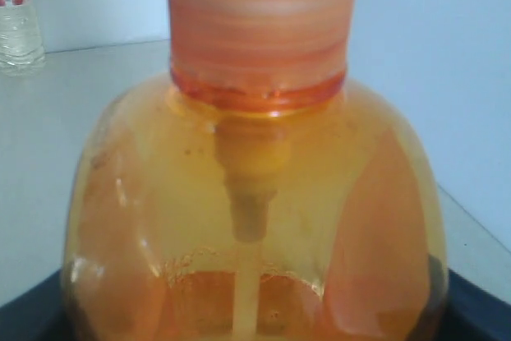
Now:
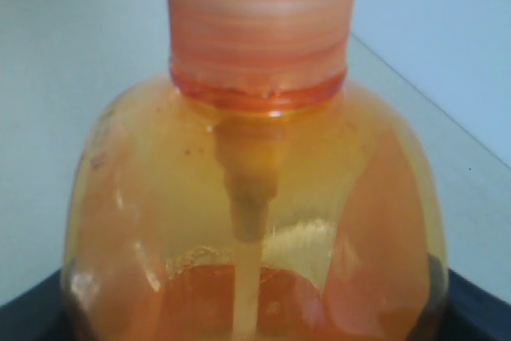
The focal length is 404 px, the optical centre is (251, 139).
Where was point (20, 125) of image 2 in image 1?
[64, 189]
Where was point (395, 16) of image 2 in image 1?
[398, 99]
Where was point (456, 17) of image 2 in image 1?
[452, 106]
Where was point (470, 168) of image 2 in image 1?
[466, 243]
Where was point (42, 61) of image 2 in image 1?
[83, 128]
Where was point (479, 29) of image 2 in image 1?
[472, 119]
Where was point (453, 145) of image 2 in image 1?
[451, 219]
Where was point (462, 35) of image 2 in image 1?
[458, 122]
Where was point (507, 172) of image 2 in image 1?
[500, 248]
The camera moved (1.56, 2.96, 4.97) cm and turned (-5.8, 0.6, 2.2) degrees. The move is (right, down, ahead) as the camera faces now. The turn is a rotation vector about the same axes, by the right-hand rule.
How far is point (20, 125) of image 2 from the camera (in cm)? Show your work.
In image 1: (64, 189)
Lens distortion: small
With the camera's turn undone = (64, 189) rotated by (5.8, -0.6, -2.2) degrees = (62, 155)
Shift in x = 62 - 20 = 42 px
Pixels from centre = 62 - 251 = -189 px
Depth = (focal length * move right - pixels from centre * move ahead) / shift = (404 * 1.56 - (-189) * 4.97) / 42 = (630.24 - (-939.33)) / 42 = 1569.57 / 42 = 37.4 cm
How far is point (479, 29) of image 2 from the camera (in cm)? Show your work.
In image 1: (472, 119)
Lens distortion: small
With the camera's turn undone = (472, 119) rotated by (5.8, -0.6, -2.2) degrees = (467, 69)
Shift in y = 69 - 29 = 40 px
Pixels from centre = 69 - 139 = -70 px
Depth = (focal length * move down - pixels from centre * move ahead) / shift = (404 * 2.96 - (-70) * 4.97) / 40 = (1195.84 - (-347.9)) / 40 = 1543.74 / 40 = 38.6 cm
